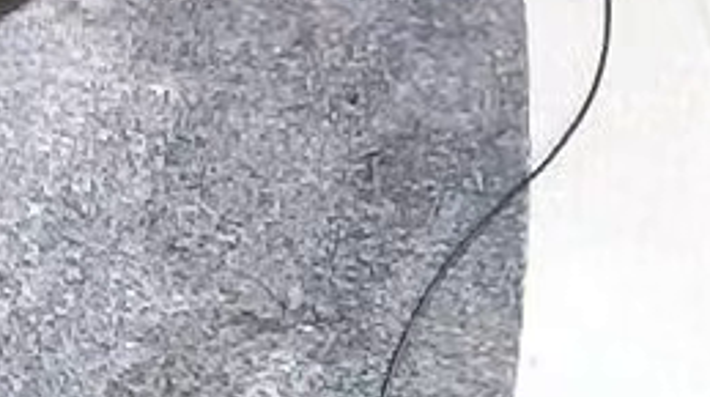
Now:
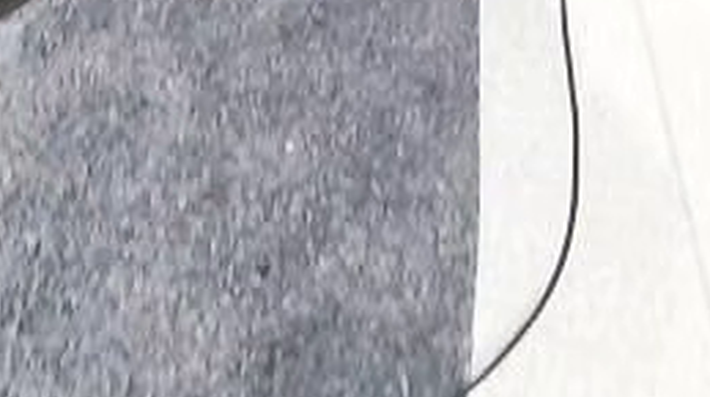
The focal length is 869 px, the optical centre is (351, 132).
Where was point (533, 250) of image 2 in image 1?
[575, 63]
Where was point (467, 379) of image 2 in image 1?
[529, 169]
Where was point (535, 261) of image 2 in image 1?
[578, 71]
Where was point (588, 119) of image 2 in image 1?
out of view
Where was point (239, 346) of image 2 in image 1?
[342, 159]
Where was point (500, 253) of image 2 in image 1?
[548, 67]
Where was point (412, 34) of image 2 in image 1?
out of view
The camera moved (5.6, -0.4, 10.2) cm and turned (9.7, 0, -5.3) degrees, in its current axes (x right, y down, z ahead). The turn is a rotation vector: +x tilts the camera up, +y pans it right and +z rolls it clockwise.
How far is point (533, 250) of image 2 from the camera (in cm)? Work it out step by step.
In image 1: (575, 63)
Lens distortion: small
With the camera's turn undone = (575, 63) rotated by (-9.7, 0, 5.3) degrees = (574, 231)
Disparity in x = 574 - 533 = 41 px
Pixels from centre = 574 - 351 = 223 px
Depth = (focal length * move right - pixels from centre * move ahead) / disparity = (869 * 5.6 - 223 * 10.2) / 41 = (4866.4 - 2274.6) / 41 = 2591.8 / 41 = 63.2 cm
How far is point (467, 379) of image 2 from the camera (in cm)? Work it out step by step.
In image 1: (529, 169)
Lens distortion: small
With the camera's turn undone = (529, 169) rotated by (-9.7, 0, 5.3) degrees = (522, 336)
Disparity in x = 522 - 467 = 55 px
Pixels from centre = 522 - 351 = 171 px
Depth = (focal length * move right - pixels from centre * move ahead) / disparity = (869 * 5.6 - 171 * 10.2) / 55 = (4866.4 - 1744.2) / 55 = 3122.2 / 55 = 56.8 cm
